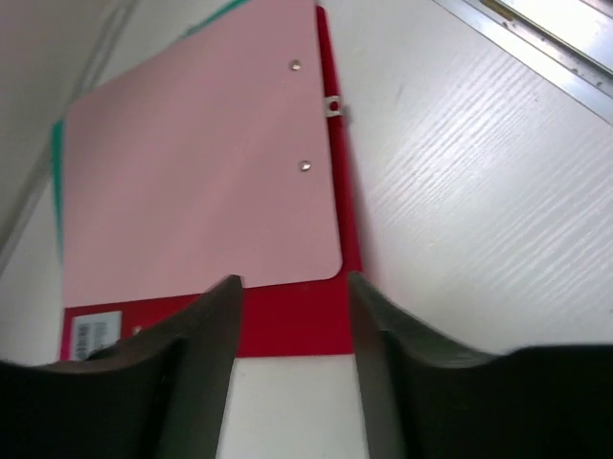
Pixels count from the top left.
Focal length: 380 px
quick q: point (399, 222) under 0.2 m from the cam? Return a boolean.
false

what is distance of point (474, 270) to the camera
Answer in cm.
22.1

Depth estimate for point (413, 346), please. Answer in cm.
7.6

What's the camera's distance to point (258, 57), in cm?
28.0

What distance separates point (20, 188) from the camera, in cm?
47.6

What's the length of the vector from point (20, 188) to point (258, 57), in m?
0.391

